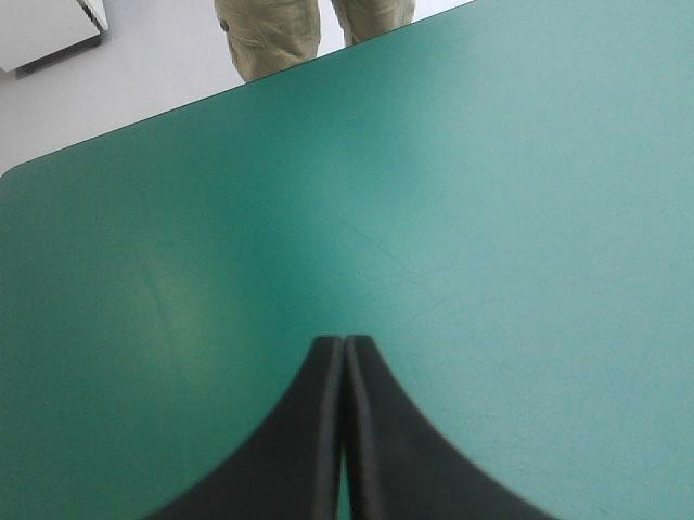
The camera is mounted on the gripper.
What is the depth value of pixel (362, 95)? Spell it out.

sixty-four centimetres

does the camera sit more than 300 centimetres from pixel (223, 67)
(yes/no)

no

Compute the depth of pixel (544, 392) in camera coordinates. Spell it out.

forty-four centimetres

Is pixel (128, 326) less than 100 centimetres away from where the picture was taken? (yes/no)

yes

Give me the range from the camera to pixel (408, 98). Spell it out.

sixty-two centimetres

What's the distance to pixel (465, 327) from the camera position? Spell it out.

forty-eight centimetres

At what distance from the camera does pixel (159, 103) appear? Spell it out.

one hundred ninety-four centimetres

